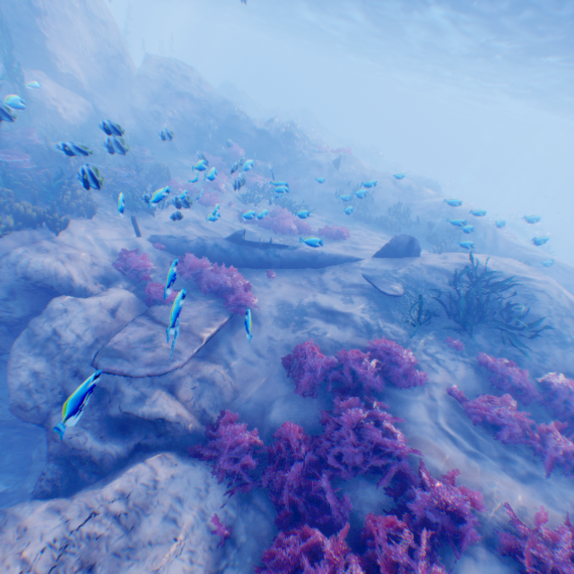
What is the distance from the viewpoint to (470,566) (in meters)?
4.34

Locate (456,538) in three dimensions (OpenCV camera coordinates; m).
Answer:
(2.73, 4.06, 4.63)

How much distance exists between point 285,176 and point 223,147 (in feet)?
16.4

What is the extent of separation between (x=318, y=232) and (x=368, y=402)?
937 centimetres

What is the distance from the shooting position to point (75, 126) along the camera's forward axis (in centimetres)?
1616

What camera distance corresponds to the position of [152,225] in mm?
12375

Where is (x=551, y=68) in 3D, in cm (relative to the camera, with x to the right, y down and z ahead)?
(2055, -1699, 2233)

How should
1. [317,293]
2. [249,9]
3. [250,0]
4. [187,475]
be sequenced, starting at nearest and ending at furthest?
1. [187,475]
2. [317,293]
3. [250,0]
4. [249,9]

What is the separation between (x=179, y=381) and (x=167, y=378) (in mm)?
340

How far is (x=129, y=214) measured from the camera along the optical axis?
12.6 meters

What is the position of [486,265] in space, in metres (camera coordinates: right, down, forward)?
(7.13, -0.75, 10.25)

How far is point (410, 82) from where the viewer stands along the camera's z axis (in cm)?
5103

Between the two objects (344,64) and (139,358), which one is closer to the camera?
(139,358)

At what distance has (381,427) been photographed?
5.89 meters

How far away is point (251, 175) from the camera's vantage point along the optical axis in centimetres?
1977

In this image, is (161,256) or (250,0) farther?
(250,0)

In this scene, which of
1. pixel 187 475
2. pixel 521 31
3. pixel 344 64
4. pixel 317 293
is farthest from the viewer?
pixel 344 64

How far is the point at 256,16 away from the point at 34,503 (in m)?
52.9

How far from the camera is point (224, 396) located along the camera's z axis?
714 cm

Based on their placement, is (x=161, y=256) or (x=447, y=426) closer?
(x=447, y=426)

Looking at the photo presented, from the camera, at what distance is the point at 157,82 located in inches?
746

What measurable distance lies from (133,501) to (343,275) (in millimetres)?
8358

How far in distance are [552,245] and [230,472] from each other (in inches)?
1785
